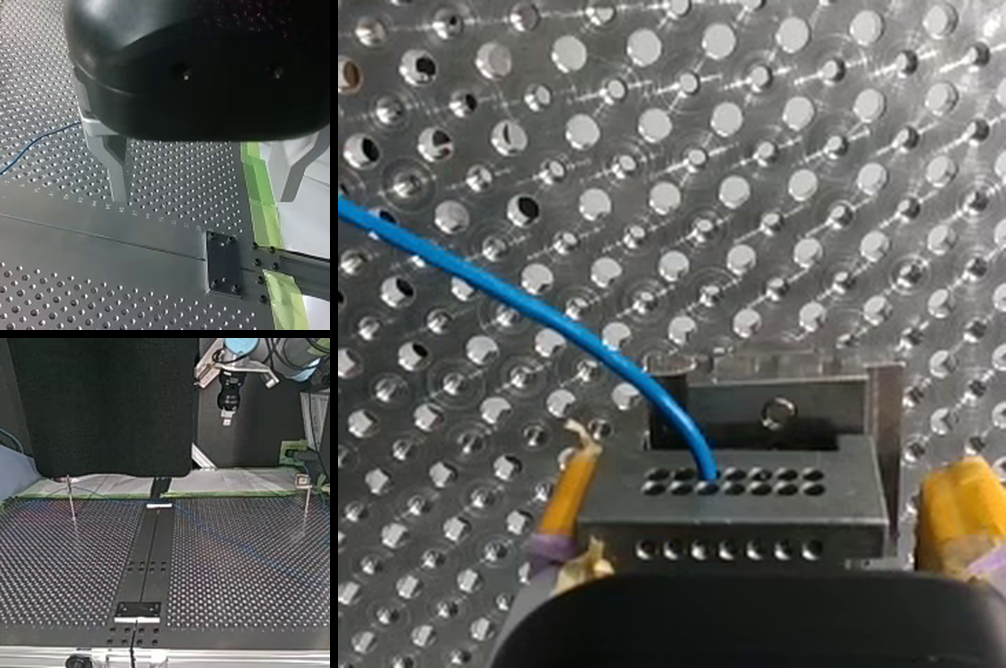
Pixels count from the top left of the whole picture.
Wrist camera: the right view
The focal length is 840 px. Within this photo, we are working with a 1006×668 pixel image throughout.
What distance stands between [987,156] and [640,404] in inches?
5.04

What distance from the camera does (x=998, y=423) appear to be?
0.260 meters

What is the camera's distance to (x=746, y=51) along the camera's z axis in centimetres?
22.5

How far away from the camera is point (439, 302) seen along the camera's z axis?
0.838ft

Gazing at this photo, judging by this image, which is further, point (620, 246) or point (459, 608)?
point (459, 608)

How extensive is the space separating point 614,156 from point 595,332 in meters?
0.053

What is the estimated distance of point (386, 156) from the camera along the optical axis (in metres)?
0.239

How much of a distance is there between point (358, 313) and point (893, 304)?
0.515ft

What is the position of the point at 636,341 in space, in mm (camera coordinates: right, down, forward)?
(-10, 2, 255)

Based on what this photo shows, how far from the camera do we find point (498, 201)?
0.243 meters

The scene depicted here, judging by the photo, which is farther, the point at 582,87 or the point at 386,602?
the point at 386,602

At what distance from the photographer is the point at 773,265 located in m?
0.244

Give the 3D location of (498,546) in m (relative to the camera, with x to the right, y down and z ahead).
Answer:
(-0.057, 0.070, 0.283)

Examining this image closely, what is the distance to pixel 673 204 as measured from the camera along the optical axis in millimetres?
241

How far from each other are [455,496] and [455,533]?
0.045ft

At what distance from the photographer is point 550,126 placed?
0.232 m

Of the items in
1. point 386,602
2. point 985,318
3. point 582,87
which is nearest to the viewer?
point 582,87
